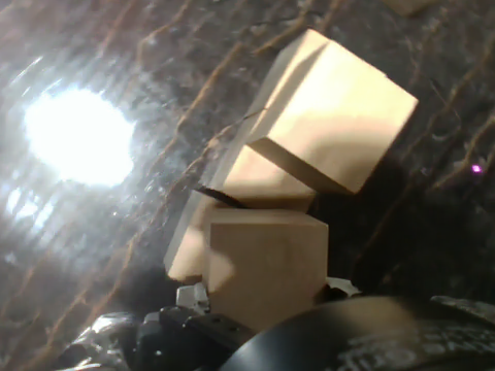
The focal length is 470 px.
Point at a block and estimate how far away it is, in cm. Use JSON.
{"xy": [266, 258], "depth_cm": 17.8}
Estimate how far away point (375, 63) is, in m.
0.306
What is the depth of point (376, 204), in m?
0.310
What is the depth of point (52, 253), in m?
0.291
